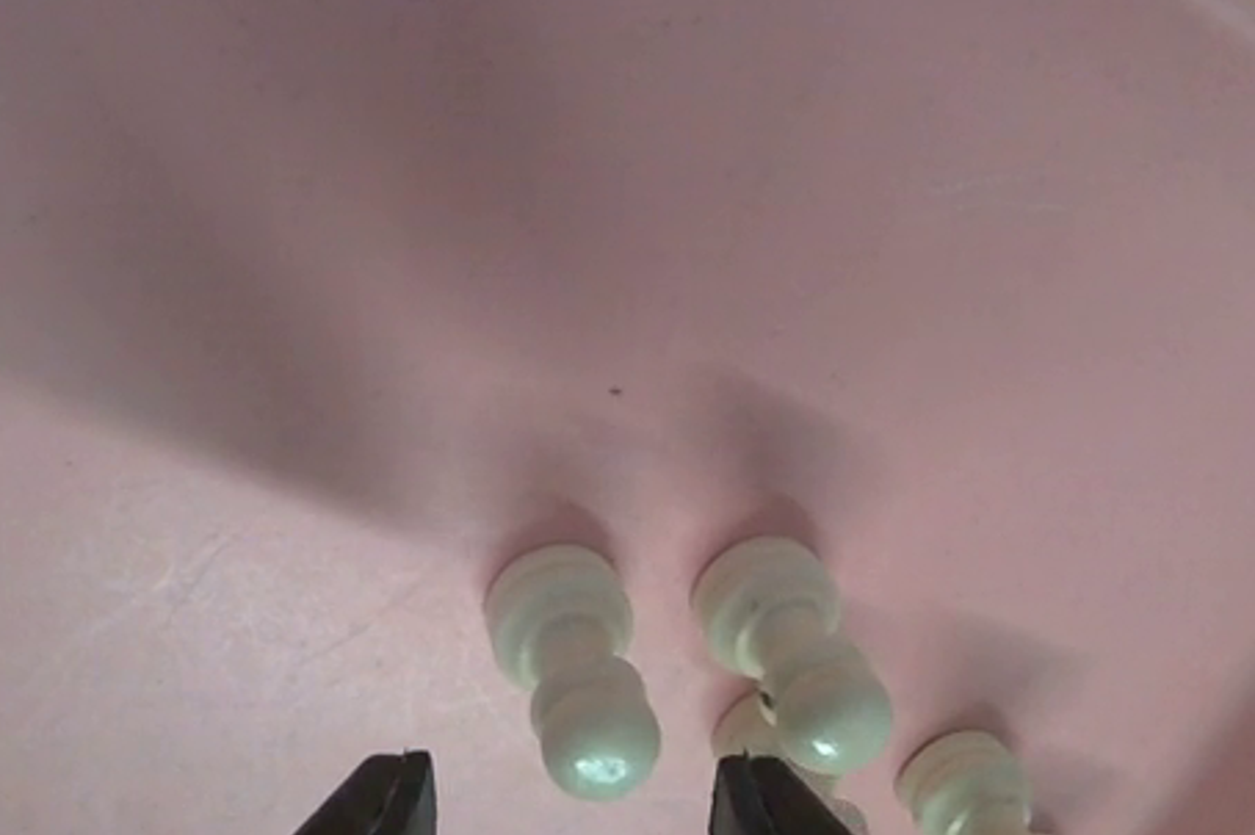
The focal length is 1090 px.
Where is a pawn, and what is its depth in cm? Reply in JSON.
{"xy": [559, 606], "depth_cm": 11.5}
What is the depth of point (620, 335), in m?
0.111
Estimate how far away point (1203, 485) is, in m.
0.135
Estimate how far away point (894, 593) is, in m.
0.132
